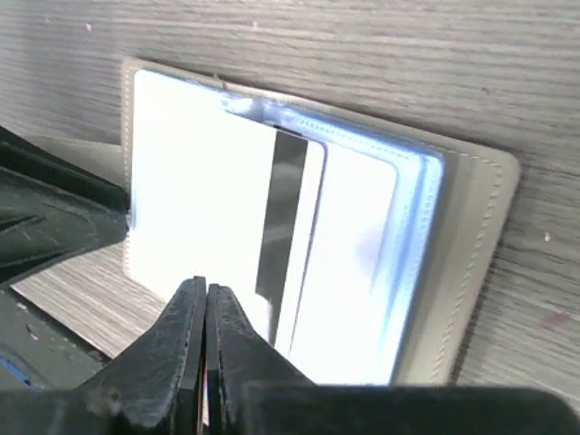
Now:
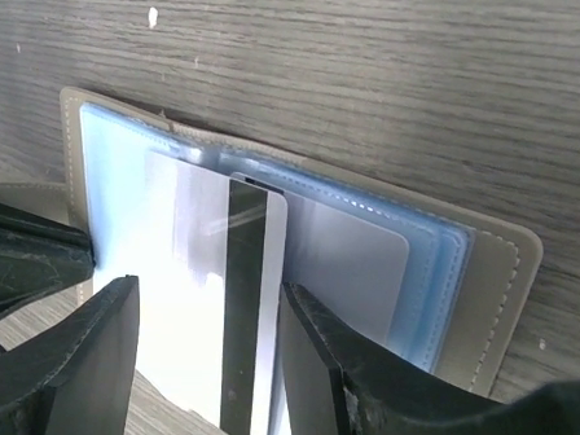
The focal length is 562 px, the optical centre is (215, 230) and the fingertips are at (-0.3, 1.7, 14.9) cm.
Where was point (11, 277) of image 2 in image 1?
[55, 230]
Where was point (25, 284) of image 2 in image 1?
[67, 237]
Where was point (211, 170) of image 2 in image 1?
[255, 120]
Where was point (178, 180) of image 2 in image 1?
[224, 132]
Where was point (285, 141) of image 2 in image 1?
[329, 87]
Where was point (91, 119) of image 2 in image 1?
[155, 82]
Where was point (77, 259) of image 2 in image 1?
[113, 219]
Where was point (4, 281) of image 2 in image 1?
[49, 233]
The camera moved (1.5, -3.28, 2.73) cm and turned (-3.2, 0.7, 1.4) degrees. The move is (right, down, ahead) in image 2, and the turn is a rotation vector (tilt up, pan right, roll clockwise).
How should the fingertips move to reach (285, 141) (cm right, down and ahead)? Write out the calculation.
In image 1: (329, 87)
Lens distortion: small
Without the rotation = (329, 87) rotated by (3.2, -0.7, -1.4) degrees = (320, 51)
Shift in y = 51 - 141 = -90 px
Pixels from centre = 51 - 230 = -179 px
Depth = (focal length * move down - pixels from centre * move ahead) / shift = (562 * (-3.28) - (-179) * 2.73) / (-90) = (-1843.36 - (-488.67)) / (-90) = -1354.69 / (-90) = 15.1 cm
Right of the camera = (x - centre x) * depth / focal length = (285 - 215) * 15.1 / 562 = 1.9 cm
Down from the camera = (y - centre y) * depth / focal length = (141 - 230) * 15.1 / 562 = -2.4 cm
From the fingertips = (right, down, depth) - fingertips = (1.9, -2.4, 15.1) - (-0.3, 1.7, 14.9) = (2.2, -4.1, 0.2) cm
If I closed now, would that point be between the fingertips? no
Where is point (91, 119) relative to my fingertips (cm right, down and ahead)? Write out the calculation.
In image 1: (155, 82)
Lens distortion: small
Without the rotation = (155, 82) rotated by (3.2, -0.7, -1.4) degrees = (143, 49)
Shift in y = 49 - 119 = -70 px
Pixels from centre = 49 - 230 = -181 px
Depth = (focal length * move down - pixels from centre * move ahead) / shift = (562 * (-3.28) - (-181) * 2.73) / (-70) = (-1843.36 - (-494.13)) / (-70) = -1349.23 / (-70) = 19.3 cm
Right of the camera = (x - centre x) * depth / focal length = (91 - 215) * 19.3 / 562 = -4.3 cm
Down from the camera = (y - centre y) * depth / focal length = (119 - 230) * 19.3 / 562 = -3.8 cm
From the fingertips = (right, down, depth) - fingertips = (-4.3, -3.8, 19.3) - (-0.3, 1.7, 14.9) = (-4.0, -5.5, 4.4) cm
If I closed now, would that point be between the fingertips? no
